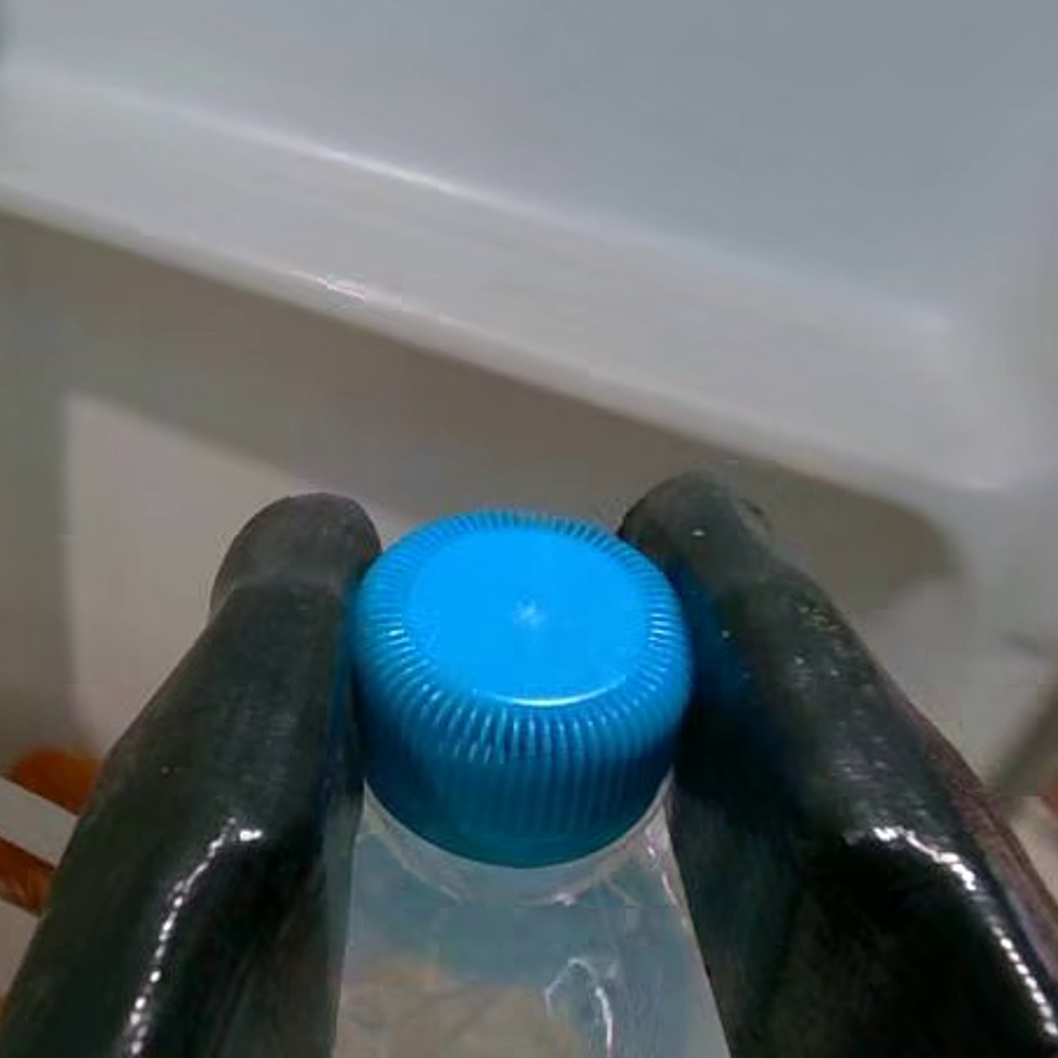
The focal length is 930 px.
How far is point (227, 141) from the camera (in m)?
0.249
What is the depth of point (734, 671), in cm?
7.0
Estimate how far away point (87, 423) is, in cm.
35.0
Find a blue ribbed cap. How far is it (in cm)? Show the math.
Location: (519, 636)
Edges: (521, 512), (521, 865)
Size in the image = 865 − 512 = 353 px
Actual size ≈ 3.0 cm
Distance = focal length × actual size / size in the image = 930 × 3.0 / 353 = 7.9 cm
